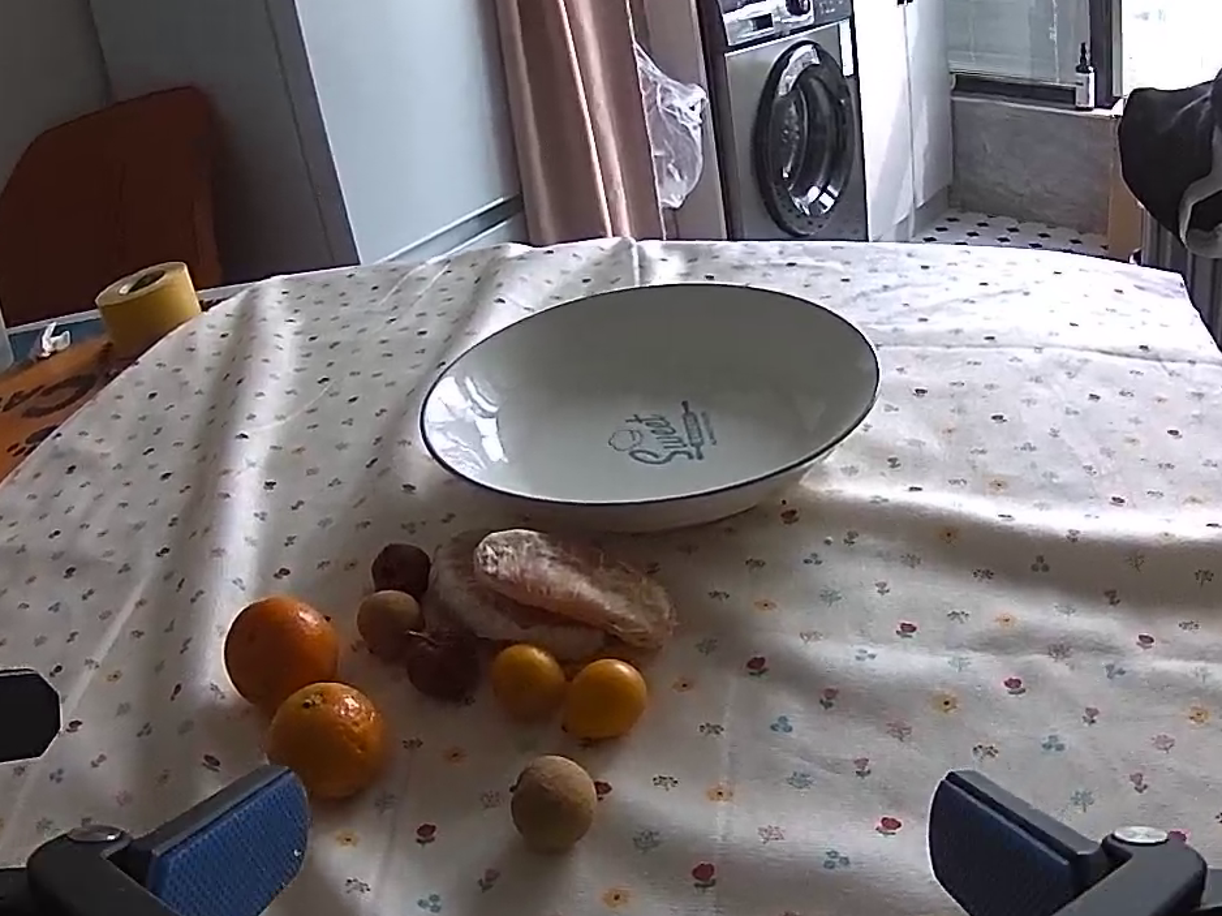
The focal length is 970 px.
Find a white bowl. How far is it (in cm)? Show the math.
Location: (649, 408)
Edges: (418, 412), (874, 404)
Size in pixels = √((874 - 418)² + (412 - 404)²) = 456 px
Physical size ≈ 20.4 cm
Distance from the camera = focal length · physical size / size in pixels = 970 · 20.4 / 456 = 43.4 cm
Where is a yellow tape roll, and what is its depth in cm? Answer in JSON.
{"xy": [145, 302], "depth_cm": 67.1}
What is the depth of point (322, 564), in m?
0.418
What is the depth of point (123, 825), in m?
0.306
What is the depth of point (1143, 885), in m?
0.076
